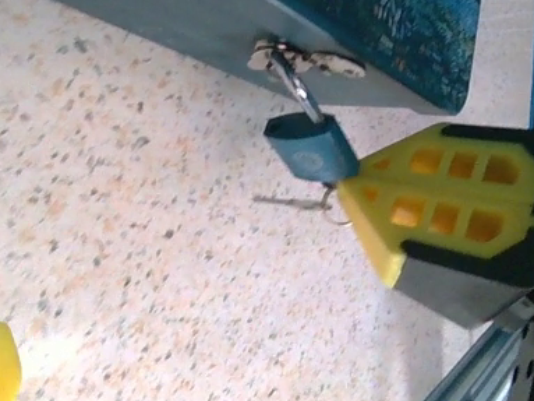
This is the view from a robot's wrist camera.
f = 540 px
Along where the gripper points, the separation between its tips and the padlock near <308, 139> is 8.6 centimeters.
